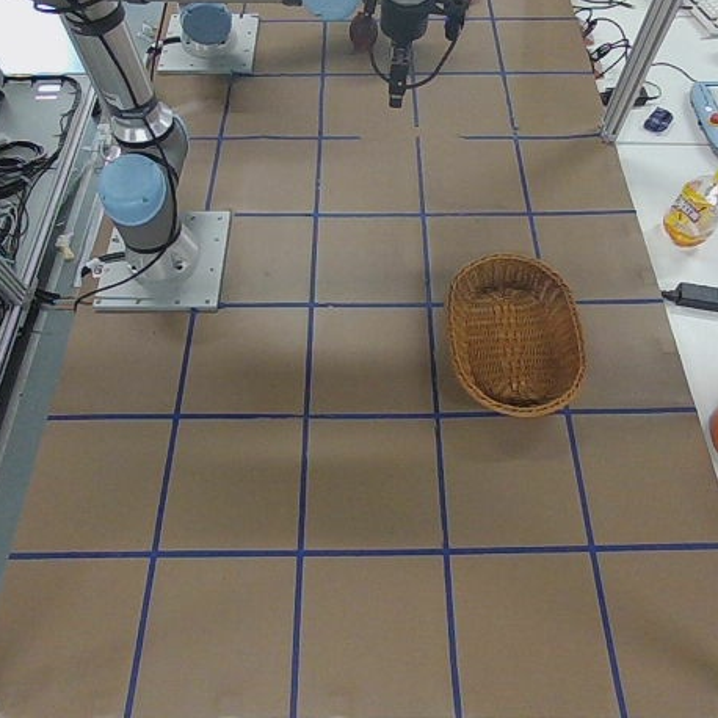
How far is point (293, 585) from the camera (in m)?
0.920
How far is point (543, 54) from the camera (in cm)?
157.9
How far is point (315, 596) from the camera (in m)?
0.914
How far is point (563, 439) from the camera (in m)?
1.036
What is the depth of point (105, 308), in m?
1.176
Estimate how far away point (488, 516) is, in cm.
97.4
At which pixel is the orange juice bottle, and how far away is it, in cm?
(699, 204), 126.3 cm
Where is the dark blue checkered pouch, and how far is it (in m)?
(659, 119), 1.525 m
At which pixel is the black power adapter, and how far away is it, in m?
(714, 298), 1.246 m
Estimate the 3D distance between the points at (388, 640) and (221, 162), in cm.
108.3
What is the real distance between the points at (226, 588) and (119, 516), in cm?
22.4
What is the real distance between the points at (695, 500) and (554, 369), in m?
0.317
